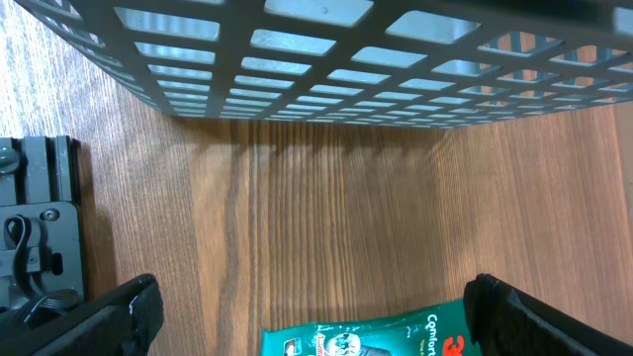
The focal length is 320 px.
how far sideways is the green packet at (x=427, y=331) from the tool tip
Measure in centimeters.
right by 12
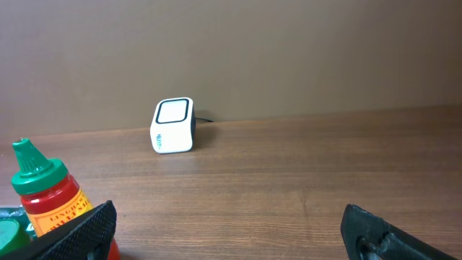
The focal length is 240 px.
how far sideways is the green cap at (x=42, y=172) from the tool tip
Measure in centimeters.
left by 16
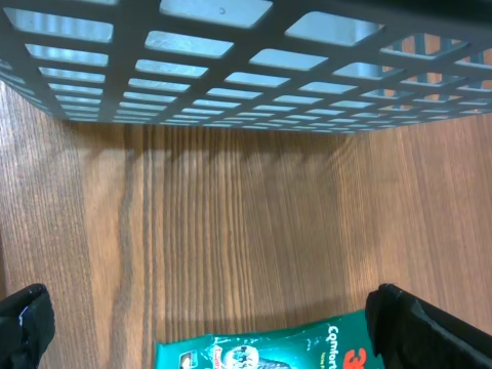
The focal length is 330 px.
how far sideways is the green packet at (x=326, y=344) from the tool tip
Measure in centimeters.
right by 12
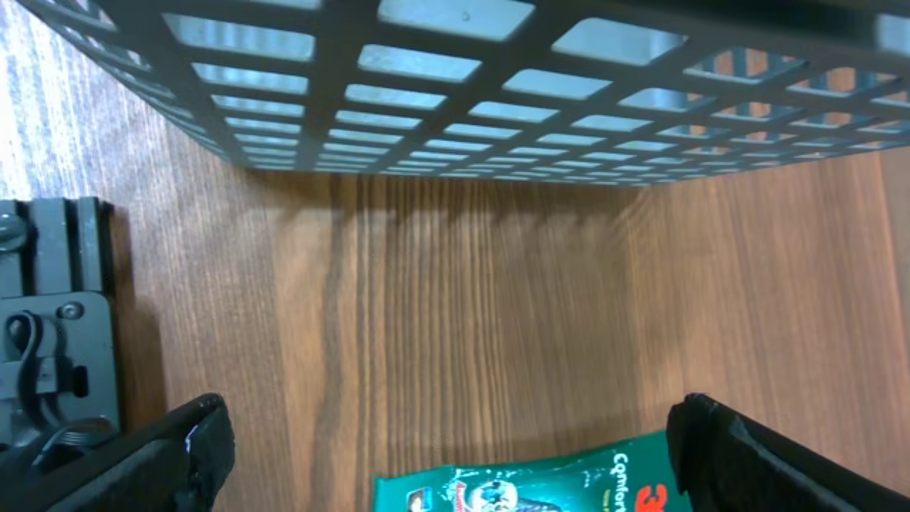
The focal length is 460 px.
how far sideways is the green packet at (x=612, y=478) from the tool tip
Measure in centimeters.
right by 12
